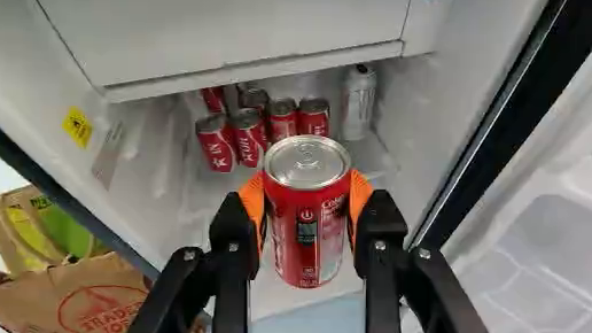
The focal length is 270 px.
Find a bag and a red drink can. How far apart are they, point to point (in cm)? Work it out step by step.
Bag: at (72, 310), depth ≈ 51.9 cm
Red drink can: at (314, 107), depth ≈ 47.4 cm
Difference in the image plane ≈ 60.8 cm
Depth difference = 51.9 − 47.4 = 4.5 cm
Straight-line distance = √(difference in the image plane² + depth difference²) = √(60.8² + 4.5²) = 61.0 cm
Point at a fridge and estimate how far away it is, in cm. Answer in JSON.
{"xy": [498, 4], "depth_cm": 24.0}
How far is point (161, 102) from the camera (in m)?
0.450
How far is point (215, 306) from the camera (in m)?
0.101
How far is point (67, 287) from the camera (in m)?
0.488
